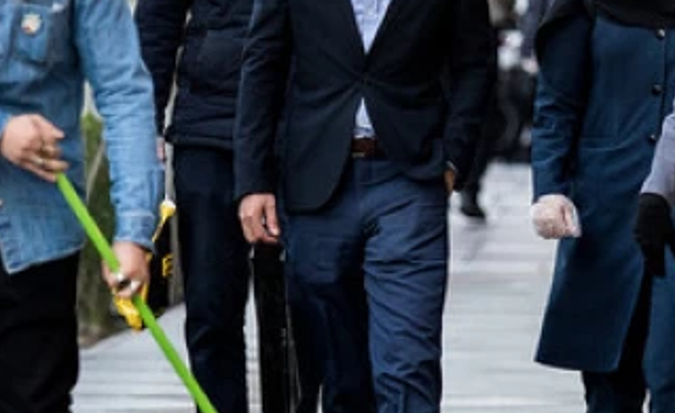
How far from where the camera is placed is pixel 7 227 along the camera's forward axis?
558 inches

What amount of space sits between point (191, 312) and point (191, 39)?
777 millimetres

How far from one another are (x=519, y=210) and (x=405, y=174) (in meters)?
34.0

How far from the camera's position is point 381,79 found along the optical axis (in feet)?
56.3

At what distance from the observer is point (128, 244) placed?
46.1ft

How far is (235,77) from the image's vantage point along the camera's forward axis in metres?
19.2

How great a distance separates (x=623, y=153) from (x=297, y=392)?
2219 millimetres

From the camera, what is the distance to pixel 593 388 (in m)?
17.6

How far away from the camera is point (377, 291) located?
17.1 m

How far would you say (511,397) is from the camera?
2723 centimetres

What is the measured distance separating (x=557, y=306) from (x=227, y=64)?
6.77 ft

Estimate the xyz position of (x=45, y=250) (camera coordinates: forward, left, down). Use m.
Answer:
(14.27, 0.60, 0.09)

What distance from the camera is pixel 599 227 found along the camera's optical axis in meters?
17.5

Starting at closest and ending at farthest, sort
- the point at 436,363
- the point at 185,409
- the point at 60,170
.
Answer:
the point at 60,170
the point at 436,363
the point at 185,409

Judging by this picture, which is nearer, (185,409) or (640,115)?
(640,115)

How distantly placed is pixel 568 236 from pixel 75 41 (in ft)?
9.90

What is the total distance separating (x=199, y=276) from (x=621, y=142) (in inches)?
99.1

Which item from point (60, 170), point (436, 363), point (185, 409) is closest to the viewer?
point (60, 170)

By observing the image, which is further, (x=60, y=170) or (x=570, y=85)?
(x=570, y=85)

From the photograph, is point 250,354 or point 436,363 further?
point 250,354

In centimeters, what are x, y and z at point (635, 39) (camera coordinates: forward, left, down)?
(1742, -74, -42)

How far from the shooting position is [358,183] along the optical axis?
17187 mm

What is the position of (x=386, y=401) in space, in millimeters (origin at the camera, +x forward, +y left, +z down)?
(16985, -118, 473)
